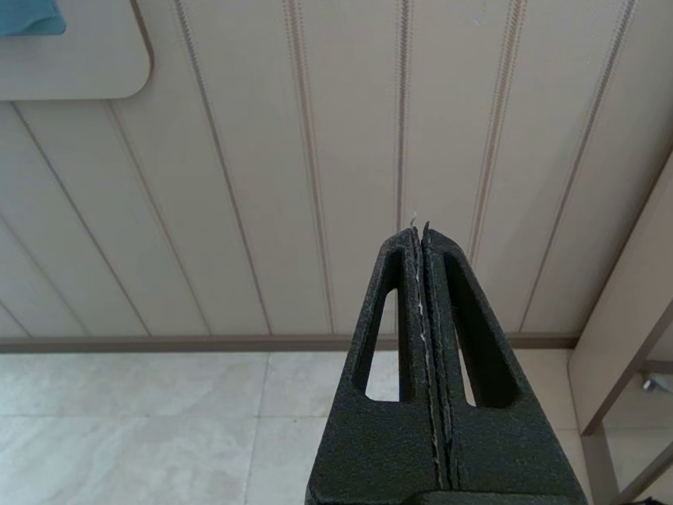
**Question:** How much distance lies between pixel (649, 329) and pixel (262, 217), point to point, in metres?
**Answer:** It's about 0.583 metres.

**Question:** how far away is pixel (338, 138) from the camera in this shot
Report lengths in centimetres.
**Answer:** Roughly 70.0 centimetres from the viewpoint.

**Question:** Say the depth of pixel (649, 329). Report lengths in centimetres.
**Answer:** Pixel (649, 329) sits about 68.2 centimetres away.

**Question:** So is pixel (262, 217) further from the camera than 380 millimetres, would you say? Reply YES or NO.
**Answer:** YES

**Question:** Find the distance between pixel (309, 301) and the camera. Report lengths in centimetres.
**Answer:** It's roughly 96.2 centimetres from the lens.

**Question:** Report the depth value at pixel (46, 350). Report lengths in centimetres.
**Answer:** I'd say 110.3 centimetres.

